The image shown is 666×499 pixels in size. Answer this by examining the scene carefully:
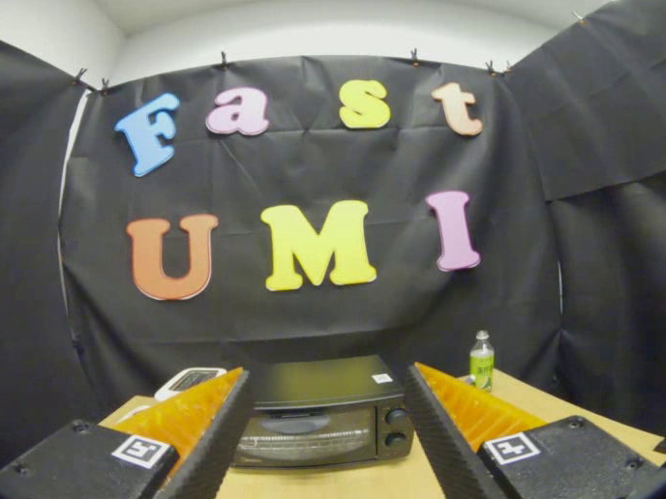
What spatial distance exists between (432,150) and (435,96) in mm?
325

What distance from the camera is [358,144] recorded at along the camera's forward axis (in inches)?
41.68

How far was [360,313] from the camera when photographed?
933 millimetres

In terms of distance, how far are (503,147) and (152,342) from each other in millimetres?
1509

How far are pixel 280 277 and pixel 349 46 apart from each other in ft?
3.905

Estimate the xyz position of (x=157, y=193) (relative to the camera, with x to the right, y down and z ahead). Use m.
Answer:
(-0.597, -0.222, 0.948)

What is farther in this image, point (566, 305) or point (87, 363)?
point (566, 305)

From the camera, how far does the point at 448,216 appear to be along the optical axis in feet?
3.347

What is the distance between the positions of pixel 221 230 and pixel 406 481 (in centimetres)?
91.0

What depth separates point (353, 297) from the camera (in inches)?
37.29

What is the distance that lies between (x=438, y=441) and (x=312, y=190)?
3.236ft

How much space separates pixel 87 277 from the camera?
82.1 centimetres

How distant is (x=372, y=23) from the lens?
1196 millimetres

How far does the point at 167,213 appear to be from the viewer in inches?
37.05

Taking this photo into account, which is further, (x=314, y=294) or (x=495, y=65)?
(x=495, y=65)

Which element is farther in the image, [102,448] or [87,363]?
[87,363]

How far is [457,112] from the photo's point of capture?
1.107 m

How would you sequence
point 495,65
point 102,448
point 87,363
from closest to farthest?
point 102,448, point 87,363, point 495,65

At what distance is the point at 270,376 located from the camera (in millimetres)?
568

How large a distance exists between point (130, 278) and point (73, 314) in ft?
0.921

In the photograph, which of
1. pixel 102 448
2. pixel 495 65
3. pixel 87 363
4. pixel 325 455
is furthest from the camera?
pixel 495 65

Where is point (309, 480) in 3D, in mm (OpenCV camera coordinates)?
(-39, 458, 406)

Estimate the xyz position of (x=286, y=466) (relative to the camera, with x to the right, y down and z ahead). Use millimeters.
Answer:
(-82, 443, 432)
